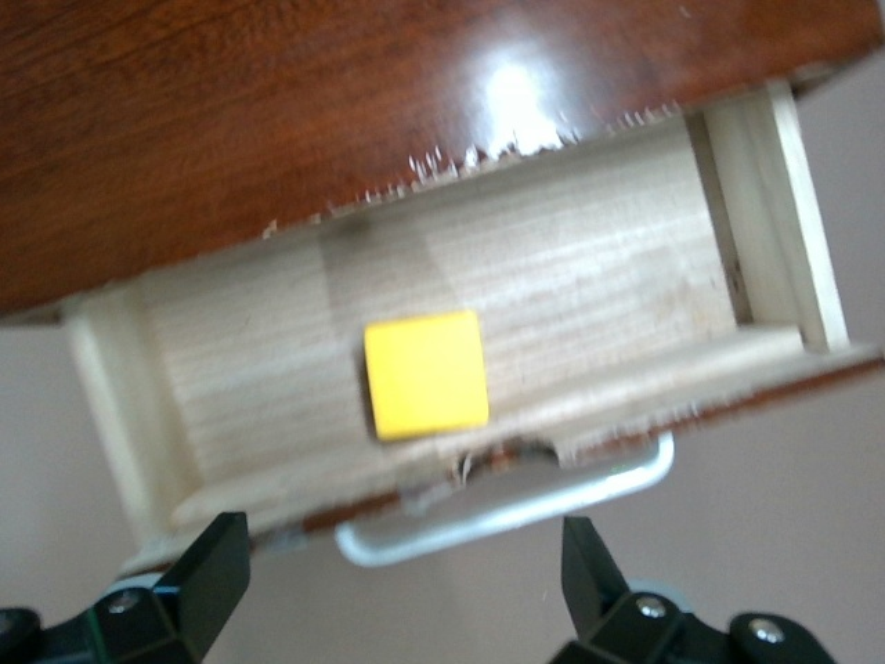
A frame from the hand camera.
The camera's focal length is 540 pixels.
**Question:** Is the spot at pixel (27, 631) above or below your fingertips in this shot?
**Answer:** below

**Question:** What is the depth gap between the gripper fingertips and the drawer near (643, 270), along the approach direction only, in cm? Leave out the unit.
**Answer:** 12.0

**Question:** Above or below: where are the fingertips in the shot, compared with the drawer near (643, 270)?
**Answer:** below

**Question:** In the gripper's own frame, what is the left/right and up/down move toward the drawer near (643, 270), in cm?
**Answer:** right by 11.4 / up by 7.9

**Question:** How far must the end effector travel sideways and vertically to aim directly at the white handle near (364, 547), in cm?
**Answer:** left by 2.6 / down by 4.6

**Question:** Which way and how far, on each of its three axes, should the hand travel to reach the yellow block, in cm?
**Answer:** right by 0.3 / up by 3.9 / forward by 6.9

